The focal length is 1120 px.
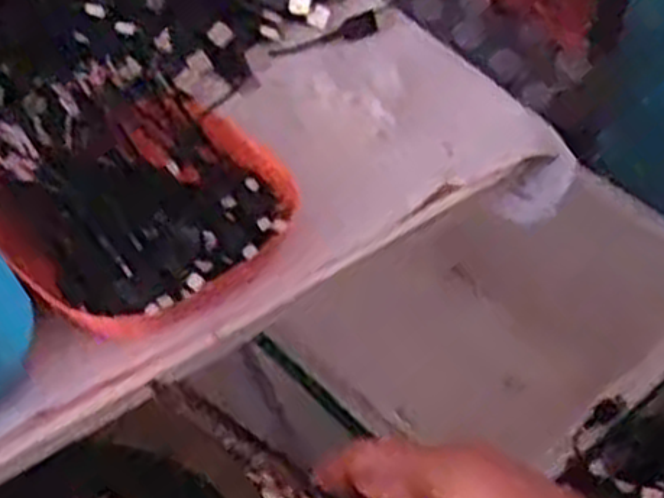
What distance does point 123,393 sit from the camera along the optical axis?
0.525 m

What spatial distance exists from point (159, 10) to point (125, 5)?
0.022 meters

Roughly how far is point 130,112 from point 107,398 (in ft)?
0.546

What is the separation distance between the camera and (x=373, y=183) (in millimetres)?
599

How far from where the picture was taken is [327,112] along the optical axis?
0.626 metres

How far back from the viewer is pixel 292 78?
0.653 m

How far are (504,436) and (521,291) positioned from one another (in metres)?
0.142

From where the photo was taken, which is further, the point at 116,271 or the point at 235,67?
the point at 235,67

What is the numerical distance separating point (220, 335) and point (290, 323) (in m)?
0.561

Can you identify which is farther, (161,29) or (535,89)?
(535,89)

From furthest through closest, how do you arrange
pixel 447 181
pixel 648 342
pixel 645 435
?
pixel 648 342, pixel 645 435, pixel 447 181

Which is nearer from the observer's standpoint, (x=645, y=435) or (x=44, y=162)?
(x=44, y=162)

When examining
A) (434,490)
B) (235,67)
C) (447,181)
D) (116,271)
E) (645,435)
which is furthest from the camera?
(645,435)

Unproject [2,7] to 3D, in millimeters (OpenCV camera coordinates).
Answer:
(-203, -147, 701)

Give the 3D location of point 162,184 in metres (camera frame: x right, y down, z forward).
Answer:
(-0.083, -0.031, 0.554)

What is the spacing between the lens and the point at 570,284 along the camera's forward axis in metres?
1.020

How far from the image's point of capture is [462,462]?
1.201 ft

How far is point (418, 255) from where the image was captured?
1066 mm

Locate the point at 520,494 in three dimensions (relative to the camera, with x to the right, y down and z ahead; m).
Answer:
(0.062, 0.080, 0.362)

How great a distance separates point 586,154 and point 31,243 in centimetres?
61.9

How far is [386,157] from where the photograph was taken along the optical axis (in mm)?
609

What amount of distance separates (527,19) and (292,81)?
58.0cm

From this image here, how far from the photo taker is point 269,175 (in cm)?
57.4
